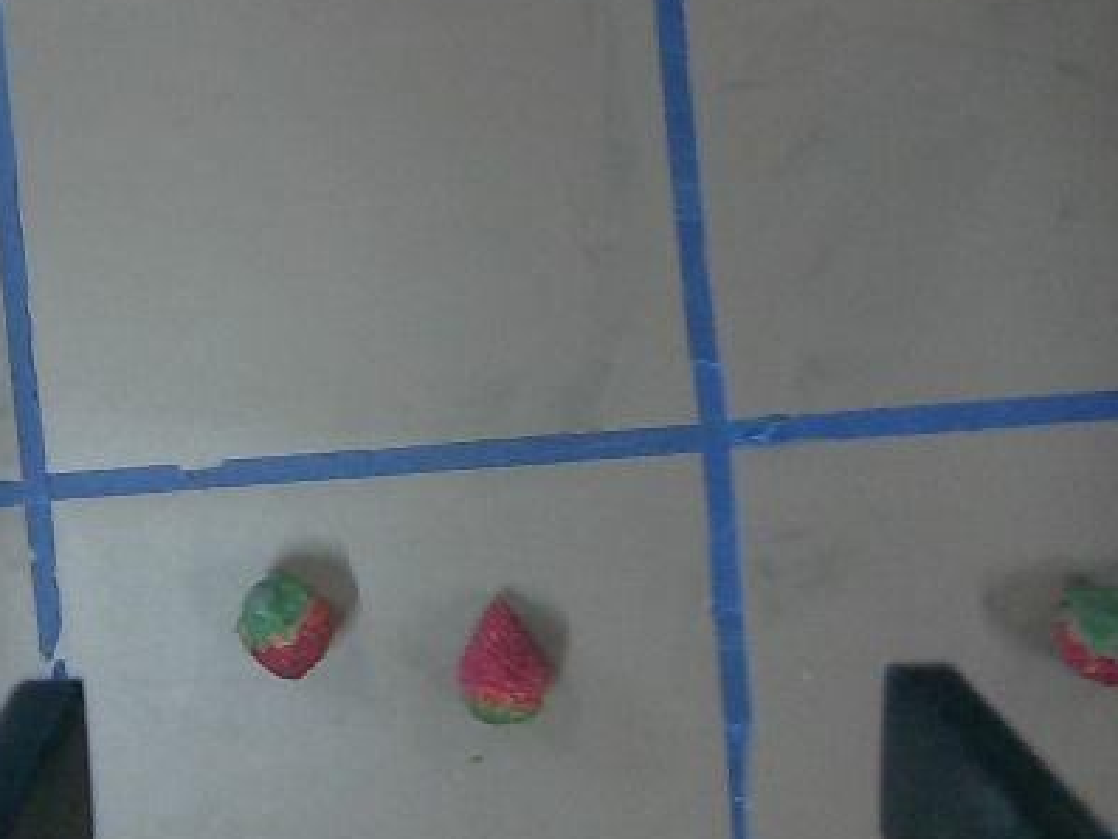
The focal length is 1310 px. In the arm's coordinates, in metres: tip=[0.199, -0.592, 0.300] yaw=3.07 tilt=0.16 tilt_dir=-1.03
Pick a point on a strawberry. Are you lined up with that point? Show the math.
Strawberry: at (1110, 634)
Spot straight below the gripper: (502, 415)
Error right in the picture ≈ 0.195 m
Error up in the picture ≈ -0.070 m
Picture right, in the arm's axes = (cos(yaw), sin(yaw)) = (cos(3.07), sin(3.07)) = (-0.997, 0.072)
Picture up, in the arm's axes = (-sin(yaw), cos(yaw)) = (-0.072, -0.997)
Move = error right * picture right + error up * picture up = 0.195 * (-0.997, 0.072) + (-0.070) * (-0.072, -0.997) = (-0.189, 0.084) m
Target = tip + move = (0.199, -0.592) + (-0.189, 0.084) = (0.010, -0.508) m
Length of the move = sqrt((-0.189)^2 + 0.084^2) = 0.207 m
Lined up (within 0.02 m)? 0.207 >= 0.02, so no
